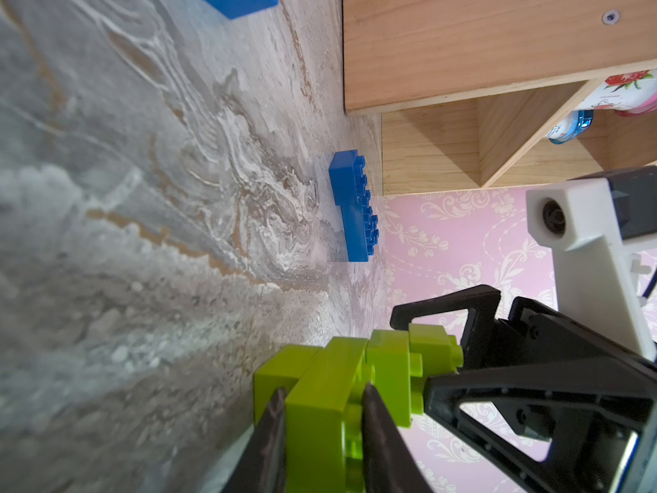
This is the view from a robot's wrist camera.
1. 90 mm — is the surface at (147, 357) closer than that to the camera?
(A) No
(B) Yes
B
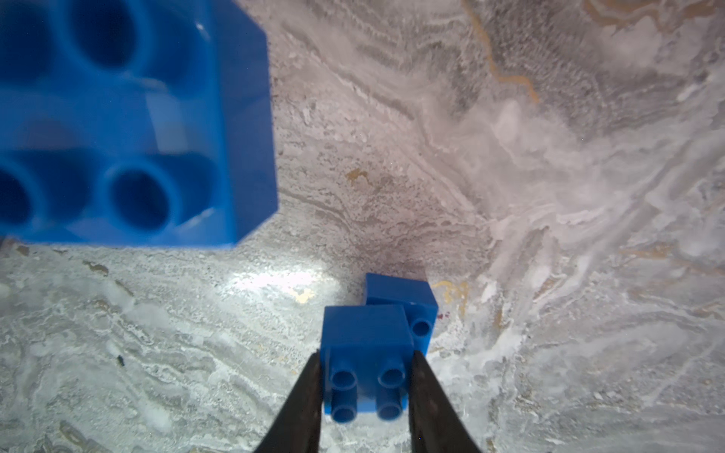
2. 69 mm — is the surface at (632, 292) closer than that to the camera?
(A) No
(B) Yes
A
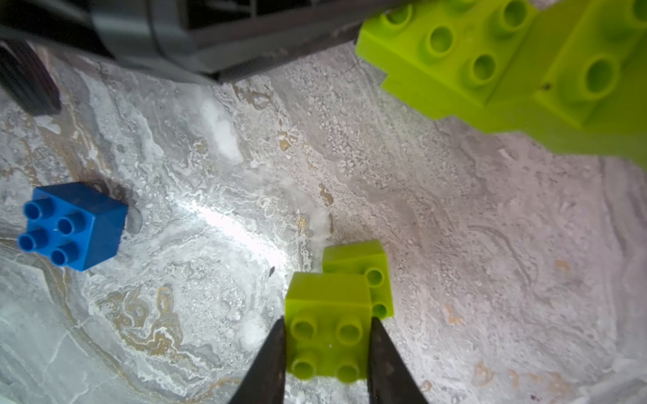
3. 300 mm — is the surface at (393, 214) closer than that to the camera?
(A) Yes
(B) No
A
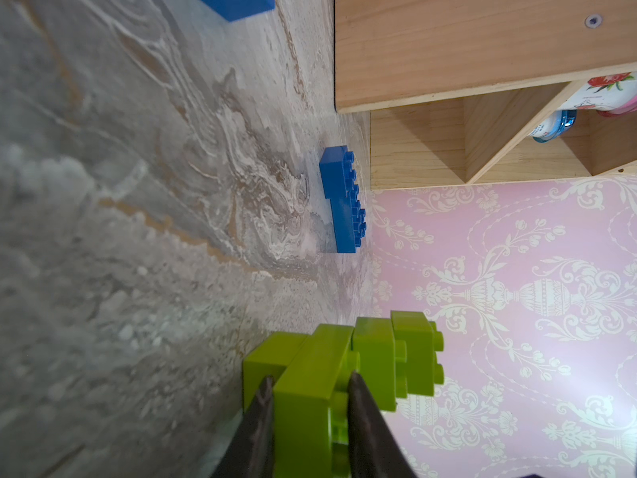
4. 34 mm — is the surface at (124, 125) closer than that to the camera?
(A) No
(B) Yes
A
